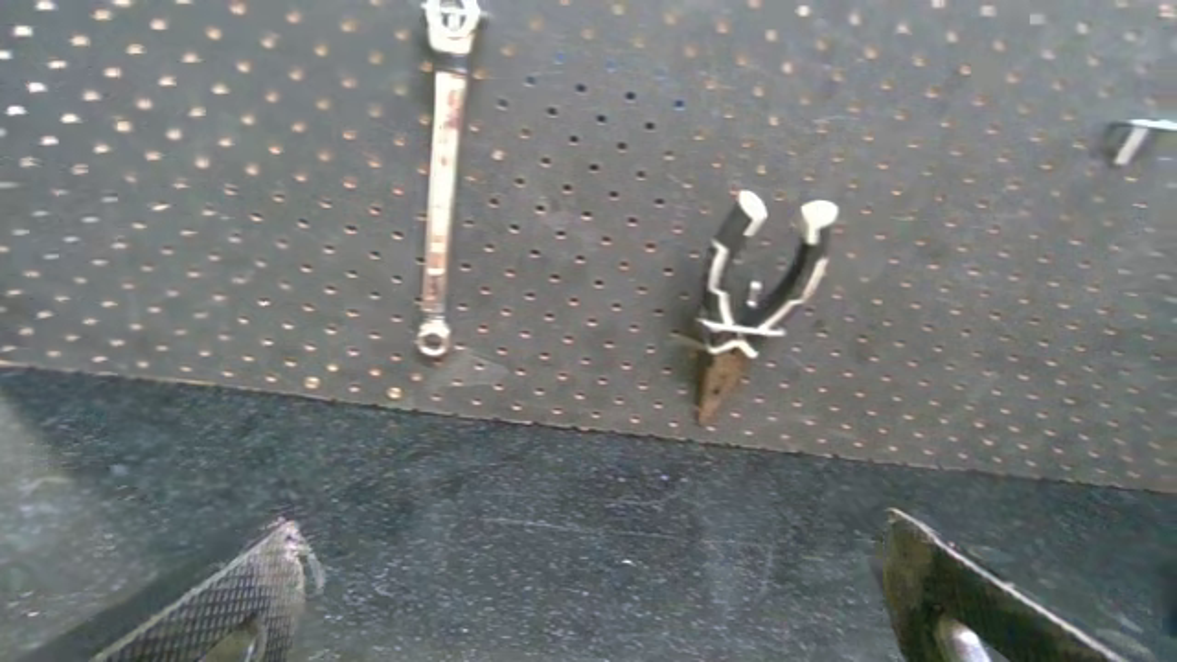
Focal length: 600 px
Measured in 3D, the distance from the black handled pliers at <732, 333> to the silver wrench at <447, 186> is 0.182 m.
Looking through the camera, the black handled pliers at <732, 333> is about 0.341 m away.
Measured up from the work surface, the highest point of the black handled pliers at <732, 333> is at 0.189 m.
